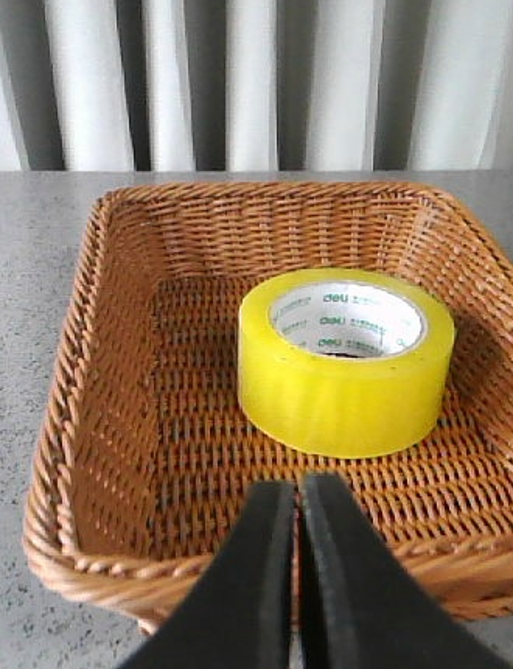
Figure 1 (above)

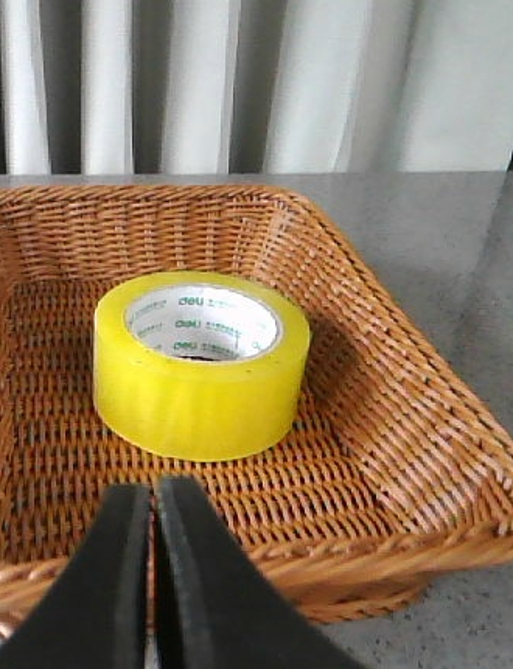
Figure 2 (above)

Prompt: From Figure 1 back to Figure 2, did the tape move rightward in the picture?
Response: no

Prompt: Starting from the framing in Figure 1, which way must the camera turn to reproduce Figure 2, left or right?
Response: right

